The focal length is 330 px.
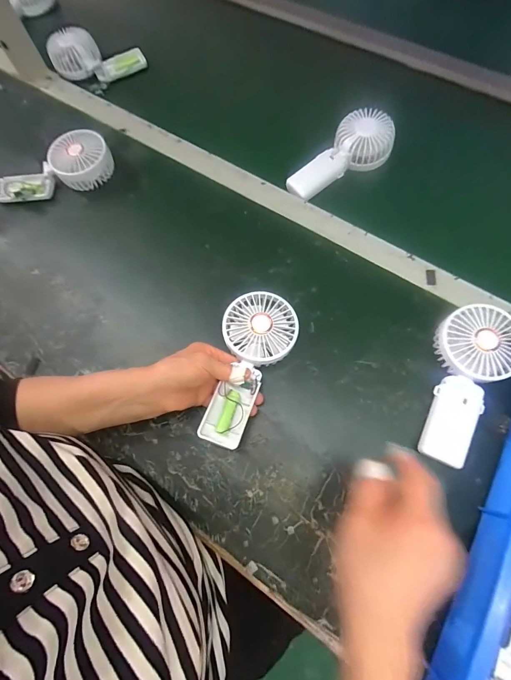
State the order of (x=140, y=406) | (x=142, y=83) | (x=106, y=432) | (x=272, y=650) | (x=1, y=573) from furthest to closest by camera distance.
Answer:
(x=142, y=83) → (x=272, y=650) → (x=106, y=432) → (x=140, y=406) → (x=1, y=573)

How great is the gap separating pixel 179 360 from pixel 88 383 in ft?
0.336

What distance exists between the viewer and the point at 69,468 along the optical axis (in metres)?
0.268

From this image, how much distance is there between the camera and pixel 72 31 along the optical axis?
621 millimetres

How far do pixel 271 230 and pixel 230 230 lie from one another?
6.0cm

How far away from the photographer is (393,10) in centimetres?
79.8

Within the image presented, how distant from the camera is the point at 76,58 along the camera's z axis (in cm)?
63.7

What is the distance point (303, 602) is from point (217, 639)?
0.093m

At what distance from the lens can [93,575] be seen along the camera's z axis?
0.215 metres

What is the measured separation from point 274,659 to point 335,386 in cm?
39.1

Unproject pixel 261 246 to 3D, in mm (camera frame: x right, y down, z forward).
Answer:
(9, -132, 466)

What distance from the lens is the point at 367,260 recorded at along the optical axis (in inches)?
17.97

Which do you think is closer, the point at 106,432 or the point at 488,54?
the point at 106,432

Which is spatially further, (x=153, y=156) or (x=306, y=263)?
(x=153, y=156)

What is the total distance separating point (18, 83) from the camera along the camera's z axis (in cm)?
66.8

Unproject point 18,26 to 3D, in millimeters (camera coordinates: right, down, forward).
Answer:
(-392, -520, 547)

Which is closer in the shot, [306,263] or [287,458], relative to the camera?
[287,458]

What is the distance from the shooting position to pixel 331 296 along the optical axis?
0.440 metres

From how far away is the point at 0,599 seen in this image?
181 mm

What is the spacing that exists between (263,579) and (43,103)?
91.2 centimetres

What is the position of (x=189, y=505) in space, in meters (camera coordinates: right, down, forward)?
(-0.073, 0.182, 0.364)

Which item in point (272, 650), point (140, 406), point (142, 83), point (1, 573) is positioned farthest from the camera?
point (142, 83)

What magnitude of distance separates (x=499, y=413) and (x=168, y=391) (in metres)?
0.372
